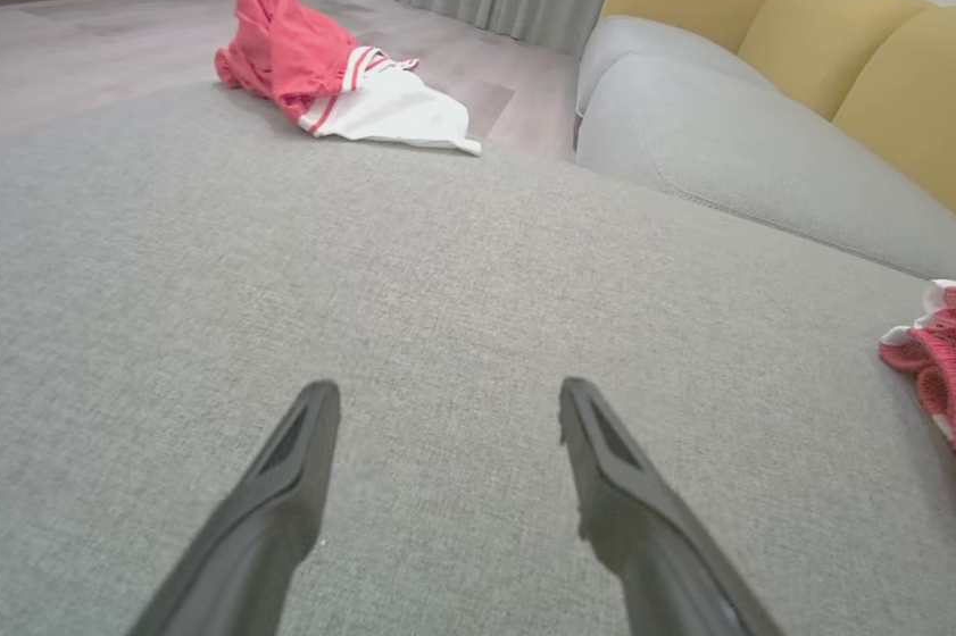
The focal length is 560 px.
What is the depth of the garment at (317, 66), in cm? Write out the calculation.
True size ≈ 18.1 cm
Endpoints: (239, 21), (460, 149)
Size in the image = √((460 − 239)² + (149 − 21)²) = 255 px
Depth = focal length × true size ÷ size in the image = 560 × 18.1 ÷ 255 = 39.7 cm
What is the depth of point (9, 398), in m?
0.177
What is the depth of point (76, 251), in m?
0.229
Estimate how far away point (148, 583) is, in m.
0.153
